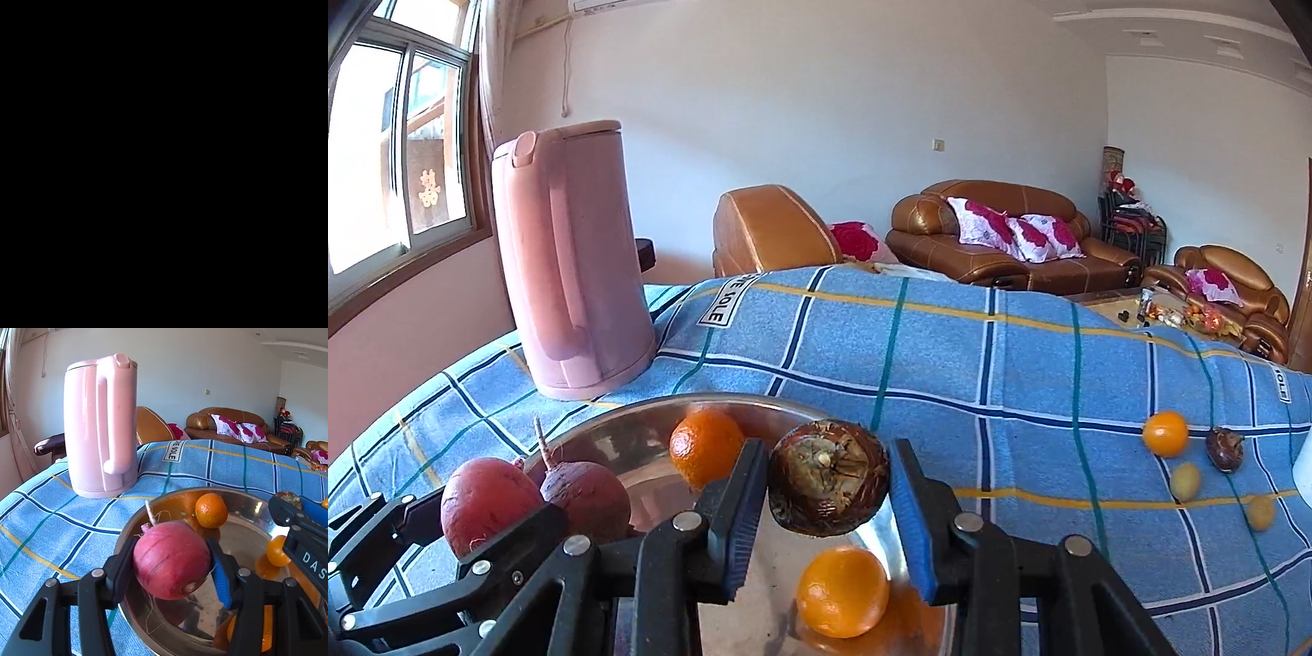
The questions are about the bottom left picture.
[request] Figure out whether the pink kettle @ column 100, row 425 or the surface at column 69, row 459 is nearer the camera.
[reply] That's the pink kettle @ column 100, row 425.
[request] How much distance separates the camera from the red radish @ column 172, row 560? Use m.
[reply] Depth: 0.081 meters.
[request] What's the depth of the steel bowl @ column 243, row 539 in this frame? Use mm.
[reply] Depth: 196 millimeters.
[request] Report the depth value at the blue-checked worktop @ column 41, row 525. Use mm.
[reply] About 186 millimeters.
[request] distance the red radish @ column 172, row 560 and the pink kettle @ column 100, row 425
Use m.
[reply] Roughly 0.199 meters.
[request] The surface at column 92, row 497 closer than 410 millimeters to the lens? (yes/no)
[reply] Yes
